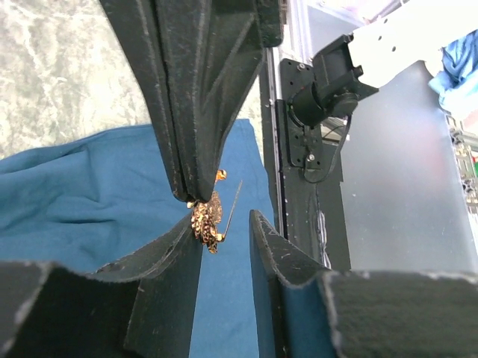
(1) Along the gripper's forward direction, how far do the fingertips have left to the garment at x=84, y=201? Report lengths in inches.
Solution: 3.8 inches
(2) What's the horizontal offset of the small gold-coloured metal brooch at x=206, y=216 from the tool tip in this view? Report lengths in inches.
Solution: 0.3 inches left
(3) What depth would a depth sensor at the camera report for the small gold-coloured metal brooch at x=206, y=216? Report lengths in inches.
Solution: 4.9 inches
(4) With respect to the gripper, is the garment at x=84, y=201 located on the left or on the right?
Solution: left
